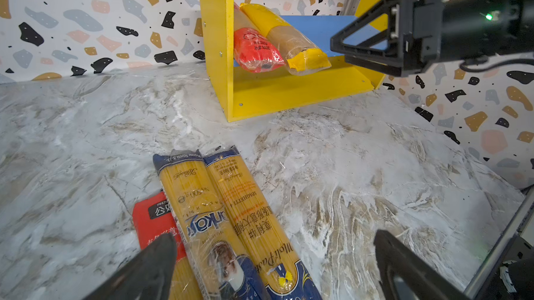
Sideways, where's the red-ended pasta bag at 257,55 compared to the fingertips, in mm? -> left 26 millimetres
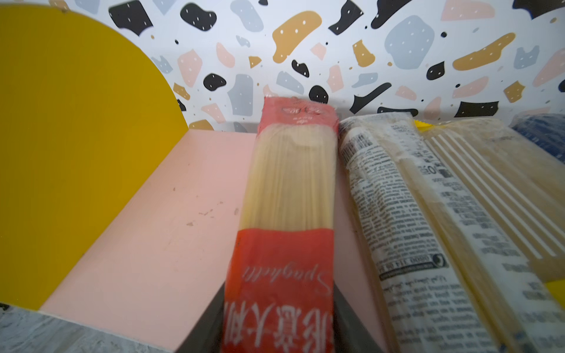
Sideways, where's the barcode at 357,142 compared to the fingertips, in mm? -> right 72 millimetres
